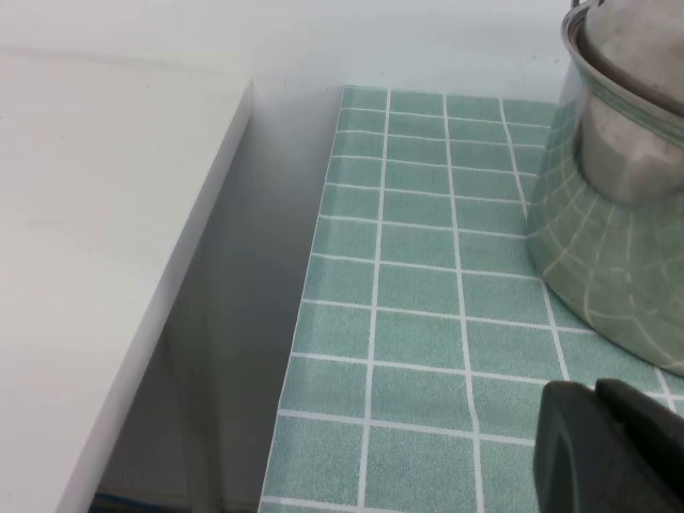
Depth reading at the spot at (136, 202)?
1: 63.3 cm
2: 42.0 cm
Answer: 2: 42.0 cm
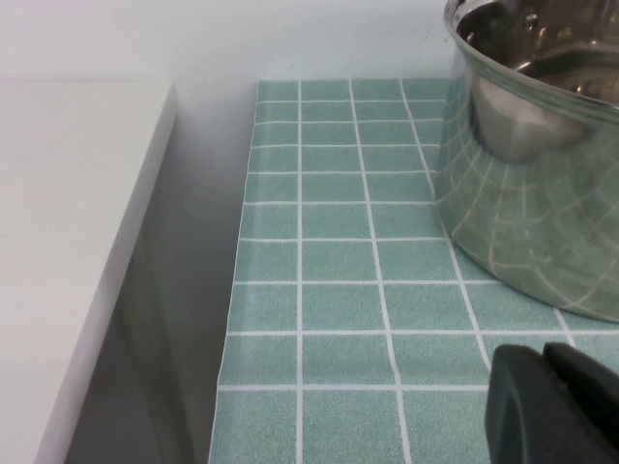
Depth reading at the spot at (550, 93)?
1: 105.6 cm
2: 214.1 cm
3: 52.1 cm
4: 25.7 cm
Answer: 4: 25.7 cm
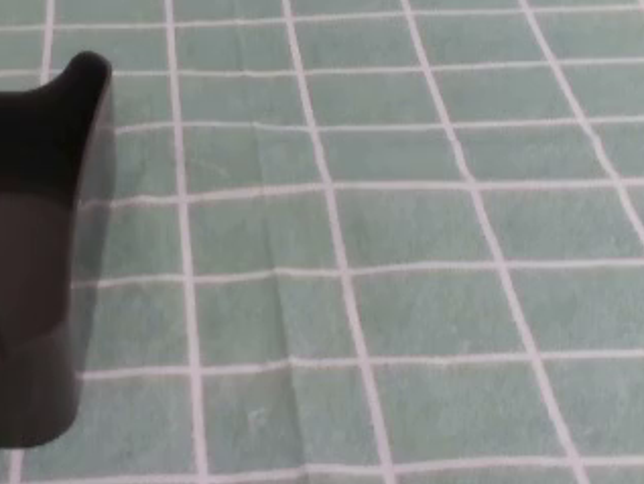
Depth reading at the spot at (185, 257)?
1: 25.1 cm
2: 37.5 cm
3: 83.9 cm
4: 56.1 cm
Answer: 2: 37.5 cm
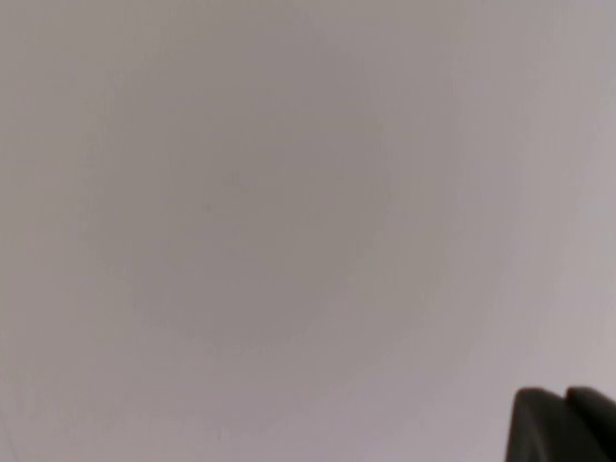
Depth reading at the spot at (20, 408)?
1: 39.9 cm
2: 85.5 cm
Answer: 1: 39.9 cm
